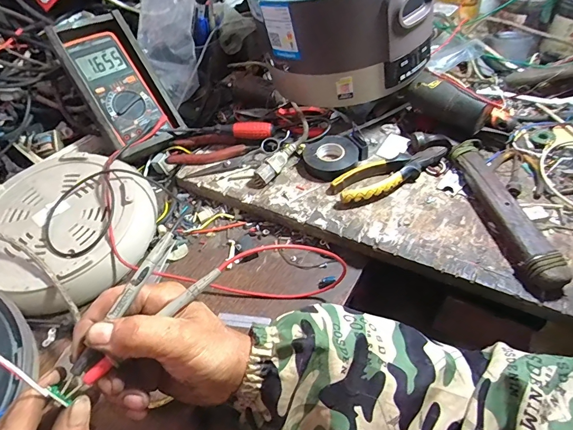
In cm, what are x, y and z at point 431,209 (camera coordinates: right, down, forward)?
(17.3, -0.7, 43.8)

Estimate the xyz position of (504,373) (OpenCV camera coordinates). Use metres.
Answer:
(0.178, 0.129, 0.301)

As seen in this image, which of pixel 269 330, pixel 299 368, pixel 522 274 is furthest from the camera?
pixel 522 274

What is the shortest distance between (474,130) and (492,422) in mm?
354

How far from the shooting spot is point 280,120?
546 mm

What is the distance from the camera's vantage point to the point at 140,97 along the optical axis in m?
0.548

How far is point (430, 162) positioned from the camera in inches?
18.80

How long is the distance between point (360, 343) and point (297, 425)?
82 mm

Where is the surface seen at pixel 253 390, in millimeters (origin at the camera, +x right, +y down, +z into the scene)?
(-25, 132, 277)

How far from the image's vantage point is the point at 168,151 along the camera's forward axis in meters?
0.558

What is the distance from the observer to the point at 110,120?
1.726 ft

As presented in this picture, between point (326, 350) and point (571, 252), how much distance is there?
0.293 meters

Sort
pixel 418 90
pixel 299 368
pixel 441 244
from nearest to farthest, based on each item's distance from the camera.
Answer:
pixel 299 368 → pixel 441 244 → pixel 418 90

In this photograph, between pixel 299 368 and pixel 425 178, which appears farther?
pixel 425 178

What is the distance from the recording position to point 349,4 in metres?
0.449

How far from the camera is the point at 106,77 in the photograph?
0.536 meters

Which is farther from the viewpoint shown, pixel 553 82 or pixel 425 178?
pixel 553 82

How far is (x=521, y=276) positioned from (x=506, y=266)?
0.018m

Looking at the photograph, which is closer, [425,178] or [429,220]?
[429,220]

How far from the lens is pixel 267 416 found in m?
0.278

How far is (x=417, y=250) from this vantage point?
401 millimetres

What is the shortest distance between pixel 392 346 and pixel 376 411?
0.183 ft

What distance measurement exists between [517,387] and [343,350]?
0.143 m
